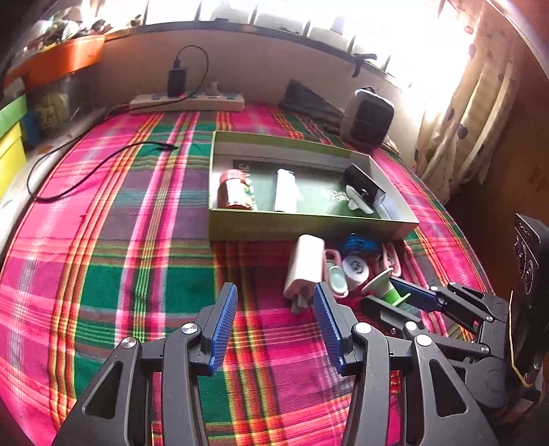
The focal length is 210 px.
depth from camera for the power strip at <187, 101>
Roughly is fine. 35 centimeters
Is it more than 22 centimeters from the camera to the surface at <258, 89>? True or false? true
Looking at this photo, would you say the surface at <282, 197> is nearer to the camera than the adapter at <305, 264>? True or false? false
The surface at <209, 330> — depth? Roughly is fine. 8 centimeters
